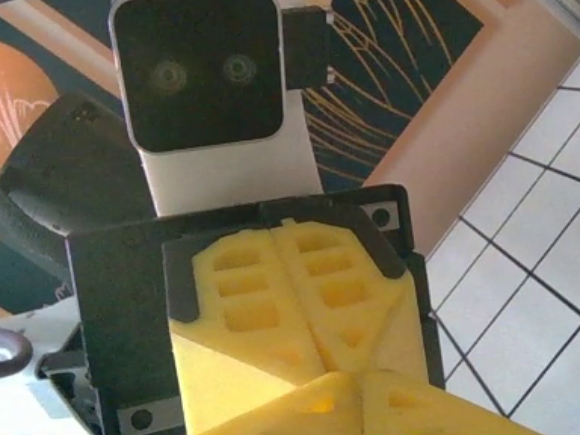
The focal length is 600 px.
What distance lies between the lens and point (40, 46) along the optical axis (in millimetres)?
718

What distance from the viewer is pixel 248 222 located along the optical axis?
0.572 ft

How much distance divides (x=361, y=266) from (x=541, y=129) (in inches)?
24.45

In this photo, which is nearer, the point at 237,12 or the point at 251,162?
the point at 237,12

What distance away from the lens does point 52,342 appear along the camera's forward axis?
0.32 metres

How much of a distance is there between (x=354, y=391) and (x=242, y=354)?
3.1 centimetres

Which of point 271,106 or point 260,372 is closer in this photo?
point 260,372

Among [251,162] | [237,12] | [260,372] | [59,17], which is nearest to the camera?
[260,372]

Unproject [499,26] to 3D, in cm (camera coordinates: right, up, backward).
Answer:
(26.8, 24.5, -73.1)

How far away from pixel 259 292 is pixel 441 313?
547 mm

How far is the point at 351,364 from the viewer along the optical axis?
0.10 m

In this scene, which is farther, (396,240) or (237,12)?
(396,240)

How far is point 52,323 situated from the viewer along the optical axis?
332mm

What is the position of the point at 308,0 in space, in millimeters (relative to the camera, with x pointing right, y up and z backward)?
(23, 265, -717)

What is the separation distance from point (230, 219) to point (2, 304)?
28.40 inches

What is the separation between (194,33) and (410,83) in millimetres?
630

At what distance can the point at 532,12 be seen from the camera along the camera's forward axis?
2.387 ft

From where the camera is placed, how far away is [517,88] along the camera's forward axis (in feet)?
2.46

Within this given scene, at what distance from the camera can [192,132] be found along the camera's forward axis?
0.17 metres

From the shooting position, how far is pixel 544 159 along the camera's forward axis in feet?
2.07

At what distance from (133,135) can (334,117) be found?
60.7 cm

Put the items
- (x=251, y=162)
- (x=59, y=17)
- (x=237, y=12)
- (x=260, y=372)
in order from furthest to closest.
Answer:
(x=59, y=17) > (x=251, y=162) > (x=237, y=12) > (x=260, y=372)

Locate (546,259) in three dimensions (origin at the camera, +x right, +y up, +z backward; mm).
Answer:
(235, -38, -529)
